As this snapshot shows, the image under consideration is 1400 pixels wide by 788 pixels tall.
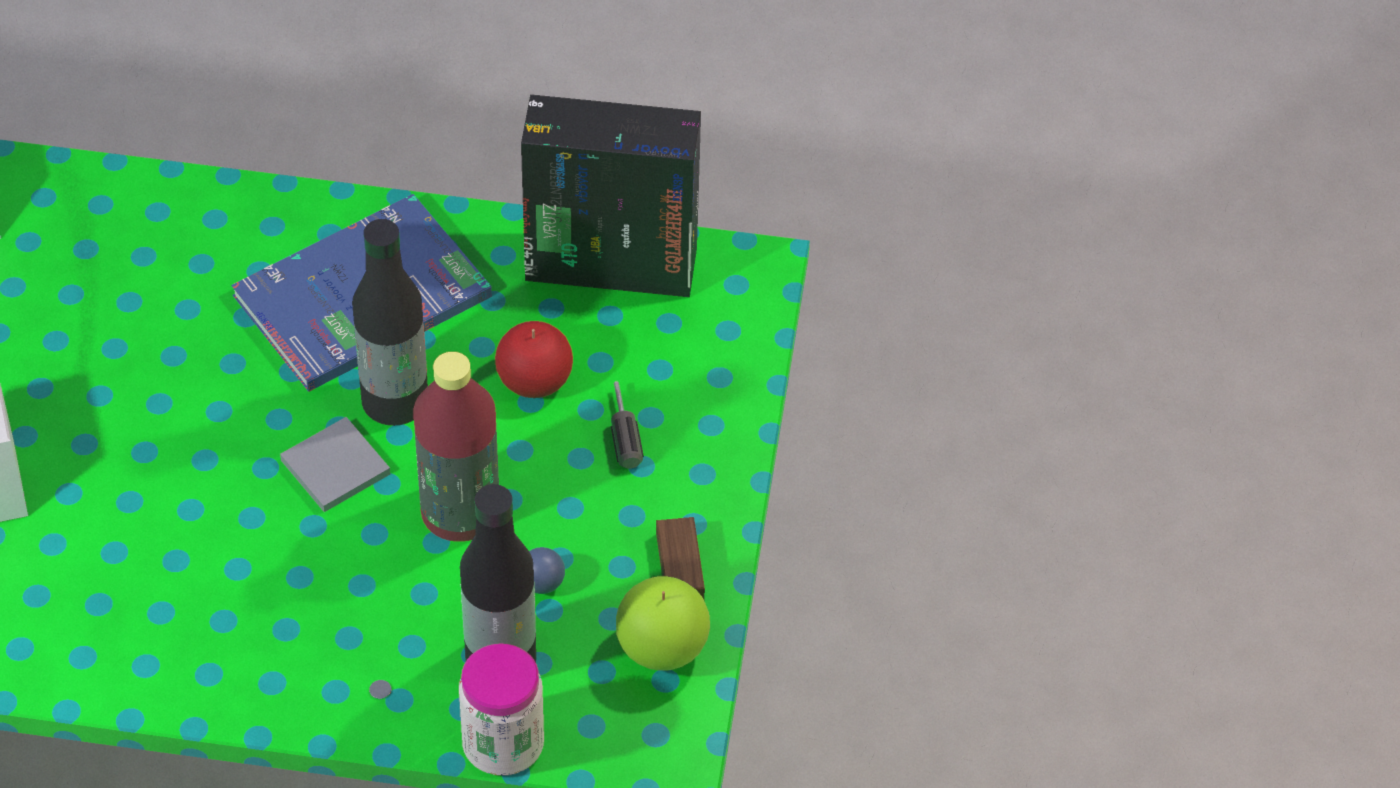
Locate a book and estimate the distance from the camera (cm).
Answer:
(328, 280), 315.0 cm

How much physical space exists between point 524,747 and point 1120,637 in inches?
45.44

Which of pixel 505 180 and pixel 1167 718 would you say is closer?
pixel 1167 718

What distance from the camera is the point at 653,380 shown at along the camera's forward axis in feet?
10.20

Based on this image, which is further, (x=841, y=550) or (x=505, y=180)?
(x=505, y=180)

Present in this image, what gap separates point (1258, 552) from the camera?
3883 mm

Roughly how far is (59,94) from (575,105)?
139.3 cm

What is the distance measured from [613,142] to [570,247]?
0.466 feet

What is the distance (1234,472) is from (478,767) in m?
1.37

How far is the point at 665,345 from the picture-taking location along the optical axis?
313.3cm

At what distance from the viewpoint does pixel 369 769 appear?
9.413 feet

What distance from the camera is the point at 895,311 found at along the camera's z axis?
4081 mm

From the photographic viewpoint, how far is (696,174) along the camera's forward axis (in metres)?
3.08

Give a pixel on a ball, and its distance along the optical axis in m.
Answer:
(547, 570), 2.938 m

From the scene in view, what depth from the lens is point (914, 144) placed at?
4240 mm

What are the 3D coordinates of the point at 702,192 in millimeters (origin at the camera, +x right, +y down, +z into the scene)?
(3, -243, 4186)

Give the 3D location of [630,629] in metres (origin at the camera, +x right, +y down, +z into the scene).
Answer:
(-0.058, 0.196, 2.879)

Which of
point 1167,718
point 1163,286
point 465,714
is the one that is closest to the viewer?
point 465,714

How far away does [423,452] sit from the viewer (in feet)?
9.56
